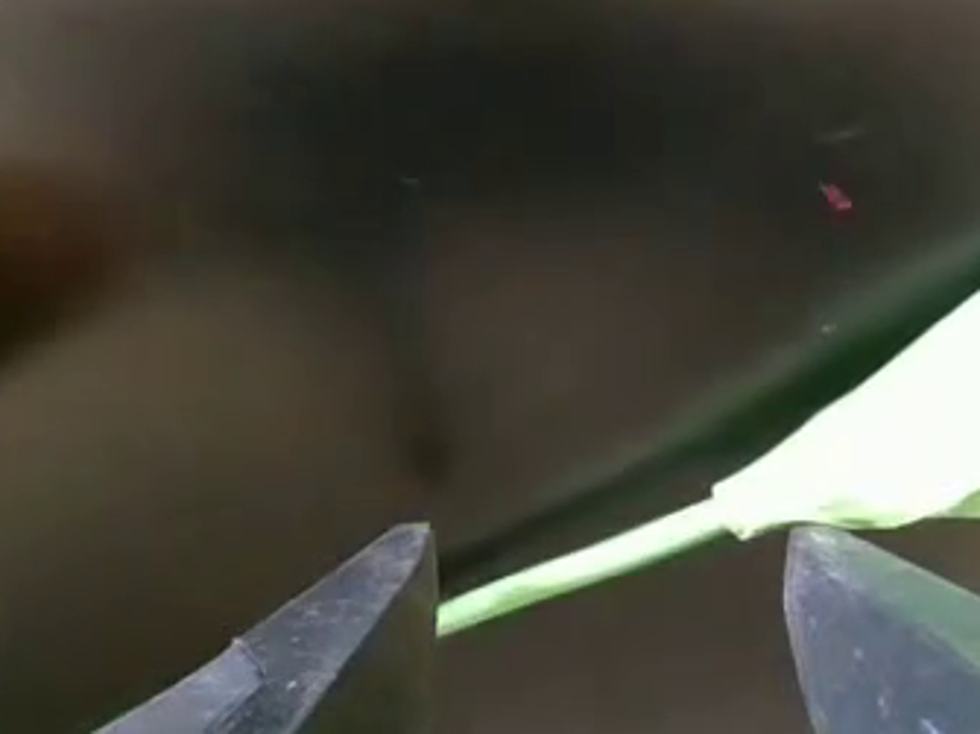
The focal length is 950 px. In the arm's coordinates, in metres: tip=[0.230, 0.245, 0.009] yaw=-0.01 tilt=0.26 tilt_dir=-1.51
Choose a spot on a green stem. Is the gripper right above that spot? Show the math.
Green stem: pixel (583, 568)
Where the gripper would land: (623, 479)
Error right in the image ≈ -0.005 m
Error up in the image ≈ -0.015 m
Image right, in the arm's axes = (cos(yaw), sin(yaw)) = (cos(-0.01), sin(-0.01)) = (1.000, -0.010)
Image up, in the arm's axes = (-sin(yaw), cos(yaw)) = (0.010, 1.000)
Move = error right × image right + error up × image up = -0.005 × (1.000, -0.010) + (-0.015) × (0.010, 1.000) = (-0.005, -0.015) m
Goal = tip + move = (0.230, 0.245) + (-0.005, -0.015) = (0.225, 0.230) m
Length of the move = √((-0.005)² + (-0.015)²) = 0.016 m
Lined up (within 0.02 m)? 0.016 < 0.02, so yes
